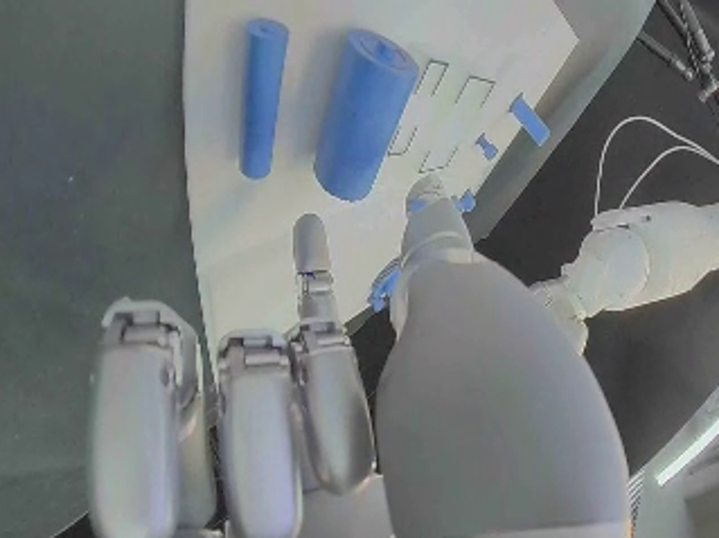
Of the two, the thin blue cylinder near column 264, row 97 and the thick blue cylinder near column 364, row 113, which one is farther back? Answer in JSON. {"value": "thick blue cylinder"}
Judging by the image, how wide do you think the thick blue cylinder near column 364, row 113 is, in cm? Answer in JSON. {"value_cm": 3}
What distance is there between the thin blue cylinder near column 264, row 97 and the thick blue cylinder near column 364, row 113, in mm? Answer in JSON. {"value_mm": 39}
